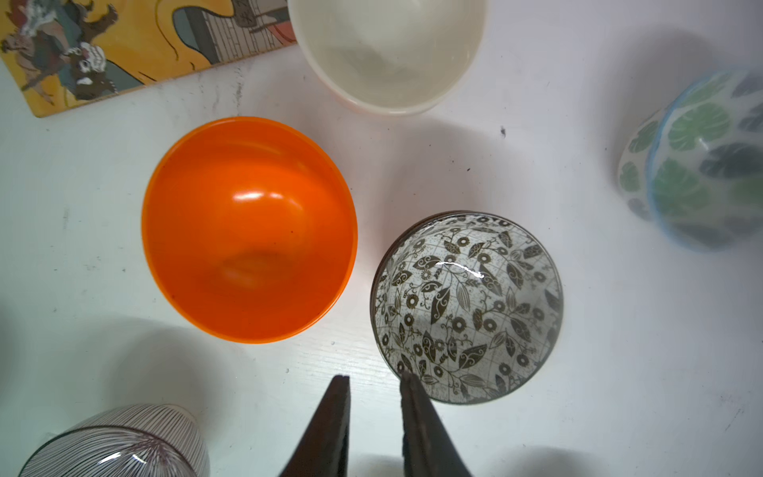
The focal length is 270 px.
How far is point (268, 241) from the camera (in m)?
0.195
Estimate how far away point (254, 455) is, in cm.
24.2
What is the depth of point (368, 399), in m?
0.247
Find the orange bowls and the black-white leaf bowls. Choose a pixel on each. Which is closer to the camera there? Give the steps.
Orange bowls: at (247, 231), depth ≈ 18.8 cm
Black-white leaf bowls: at (467, 305), depth ≈ 21.2 cm
Depths: 18.8 < 21.2
Closer: orange bowls
